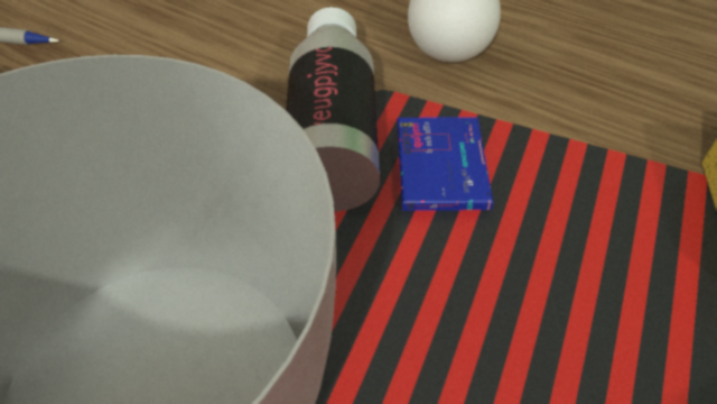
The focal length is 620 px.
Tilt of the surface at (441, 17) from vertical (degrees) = 29
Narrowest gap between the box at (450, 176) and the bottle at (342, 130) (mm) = 16
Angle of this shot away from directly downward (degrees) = 39
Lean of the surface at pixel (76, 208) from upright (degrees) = 10
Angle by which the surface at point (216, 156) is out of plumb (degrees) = 5
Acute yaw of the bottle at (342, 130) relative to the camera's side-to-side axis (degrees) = 89
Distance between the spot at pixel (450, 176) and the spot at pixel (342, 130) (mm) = 69
